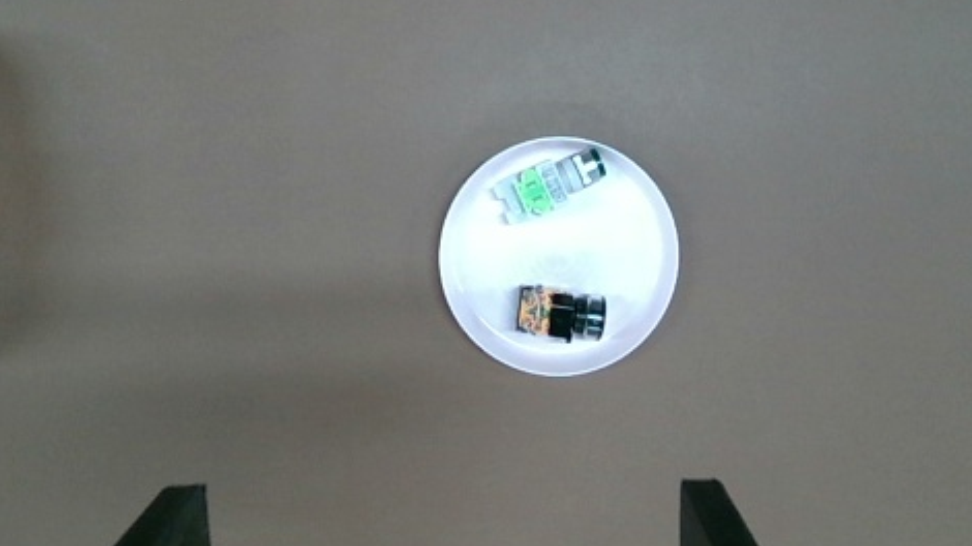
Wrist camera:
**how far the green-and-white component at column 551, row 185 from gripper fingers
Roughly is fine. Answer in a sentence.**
The green-and-white component at column 551, row 185 is 443 millimeters away.

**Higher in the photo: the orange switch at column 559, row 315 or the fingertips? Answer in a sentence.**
In the photo, the orange switch at column 559, row 315 appears higher than the fingertips.

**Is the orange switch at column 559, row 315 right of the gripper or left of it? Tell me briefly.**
The orange switch at column 559, row 315? right.

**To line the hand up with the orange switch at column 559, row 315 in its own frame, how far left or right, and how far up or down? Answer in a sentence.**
Shift 62 millimeters right and 74 millimeters down.

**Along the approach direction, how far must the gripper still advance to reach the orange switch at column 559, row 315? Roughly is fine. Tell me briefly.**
Something like 437 millimeters.

